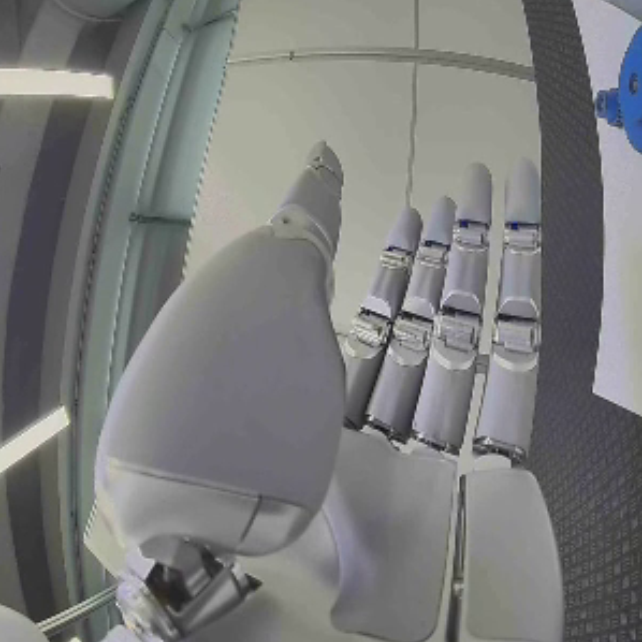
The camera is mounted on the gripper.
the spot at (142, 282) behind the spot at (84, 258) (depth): 1.1 feet
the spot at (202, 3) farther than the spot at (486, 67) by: 1.9 feet
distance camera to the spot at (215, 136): 3.4 feet
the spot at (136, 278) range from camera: 5.3 feet
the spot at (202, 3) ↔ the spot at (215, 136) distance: 3.6 feet
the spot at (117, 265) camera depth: 4.9 feet
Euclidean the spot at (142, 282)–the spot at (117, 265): 0.6 feet
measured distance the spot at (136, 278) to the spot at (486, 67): 6.5 feet
